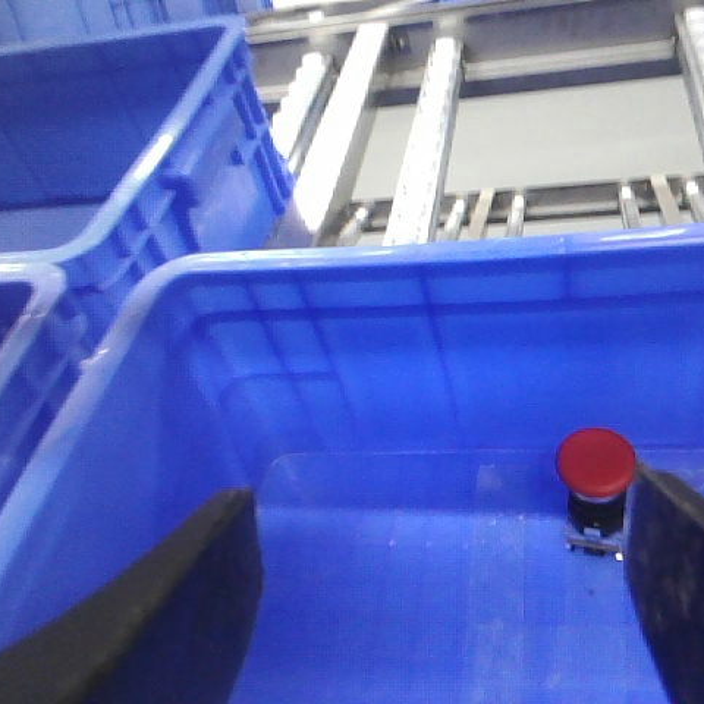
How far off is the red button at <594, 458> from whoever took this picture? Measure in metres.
0.352 m.
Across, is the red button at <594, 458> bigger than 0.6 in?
Yes.
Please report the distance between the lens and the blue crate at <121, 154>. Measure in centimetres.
71.7 cm.
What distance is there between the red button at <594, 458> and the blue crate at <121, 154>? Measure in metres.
0.580 m.
